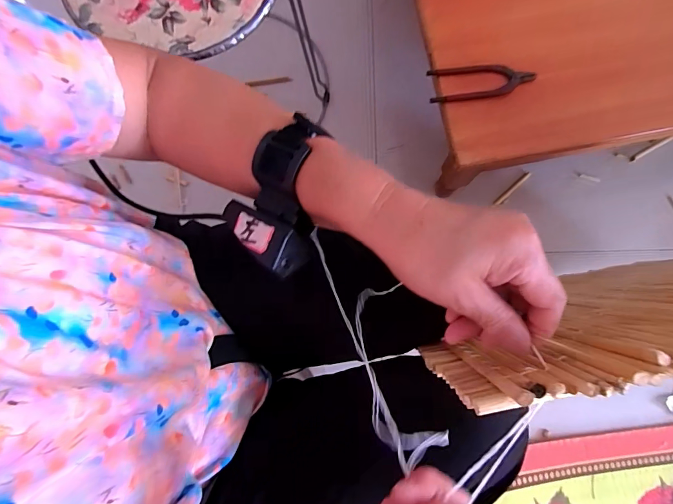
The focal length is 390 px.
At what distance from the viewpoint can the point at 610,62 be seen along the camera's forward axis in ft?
1.734

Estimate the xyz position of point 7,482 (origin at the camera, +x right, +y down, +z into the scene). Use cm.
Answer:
(-13.5, 9.5, 17.3)

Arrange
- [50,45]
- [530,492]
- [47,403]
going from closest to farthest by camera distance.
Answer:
[47,403], [50,45], [530,492]

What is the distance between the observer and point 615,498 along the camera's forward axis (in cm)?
62.9

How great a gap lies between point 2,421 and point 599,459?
81.7 centimetres

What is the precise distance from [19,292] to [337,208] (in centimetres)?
16.1

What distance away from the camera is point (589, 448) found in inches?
25.37

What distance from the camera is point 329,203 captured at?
9.23 inches

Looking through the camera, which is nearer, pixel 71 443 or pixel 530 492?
pixel 71 443

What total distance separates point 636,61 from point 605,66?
0.042 m

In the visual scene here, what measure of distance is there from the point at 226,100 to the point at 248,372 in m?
0.242

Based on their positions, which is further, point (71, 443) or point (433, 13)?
point (433, 13)

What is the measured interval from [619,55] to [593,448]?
25.48 inches

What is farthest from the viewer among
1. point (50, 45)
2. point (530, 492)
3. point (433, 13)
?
point (530, 492)

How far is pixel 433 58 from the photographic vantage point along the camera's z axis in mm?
554

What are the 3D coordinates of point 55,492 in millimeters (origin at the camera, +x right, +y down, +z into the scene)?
(-131, 113, 195)

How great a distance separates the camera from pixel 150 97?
28.3 centimetres

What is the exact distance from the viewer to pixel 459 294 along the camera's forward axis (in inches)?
8.15

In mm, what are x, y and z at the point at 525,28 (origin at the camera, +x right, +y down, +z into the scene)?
(282, -331, 548)

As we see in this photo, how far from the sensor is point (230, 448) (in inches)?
14.10

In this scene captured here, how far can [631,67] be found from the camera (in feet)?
1.705

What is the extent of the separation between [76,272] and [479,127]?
0.488 metres

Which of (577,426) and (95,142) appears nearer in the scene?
(95,142)
